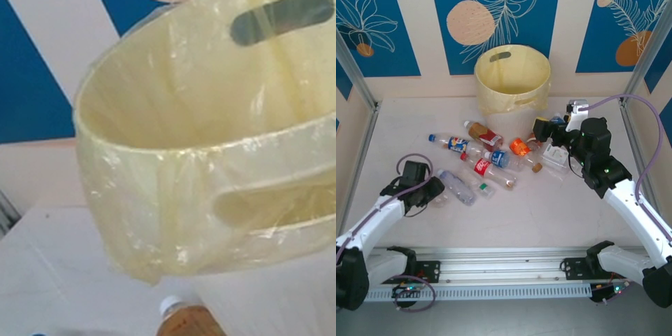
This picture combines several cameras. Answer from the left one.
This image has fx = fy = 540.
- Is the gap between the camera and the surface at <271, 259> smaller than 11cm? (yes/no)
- no
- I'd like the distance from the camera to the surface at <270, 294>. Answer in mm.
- 292mm
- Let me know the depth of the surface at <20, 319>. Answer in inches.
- 27.4in
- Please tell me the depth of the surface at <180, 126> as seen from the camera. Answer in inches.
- 17.5in
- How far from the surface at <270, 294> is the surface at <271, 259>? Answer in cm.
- 3.8cm
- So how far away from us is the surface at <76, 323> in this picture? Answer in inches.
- 25.4in
